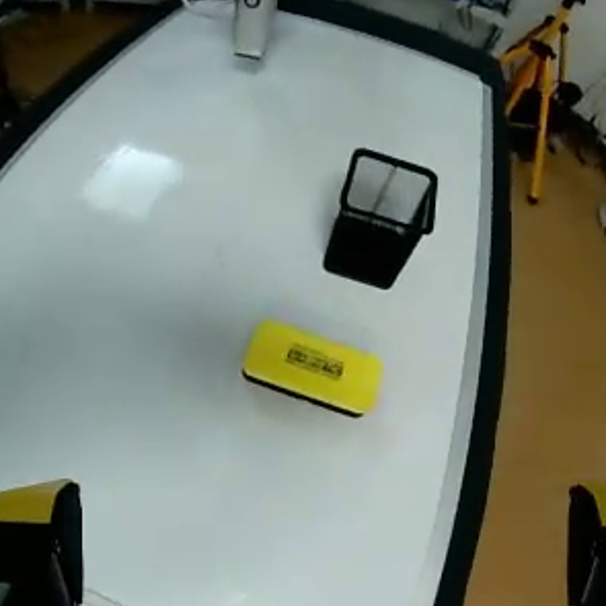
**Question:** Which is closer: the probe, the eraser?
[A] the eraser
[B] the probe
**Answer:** A

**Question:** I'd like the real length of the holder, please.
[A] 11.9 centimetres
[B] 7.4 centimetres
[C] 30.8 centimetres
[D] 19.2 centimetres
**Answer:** A

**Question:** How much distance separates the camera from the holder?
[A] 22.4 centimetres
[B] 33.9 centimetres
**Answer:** B

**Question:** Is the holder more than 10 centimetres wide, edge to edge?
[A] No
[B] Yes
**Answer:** A

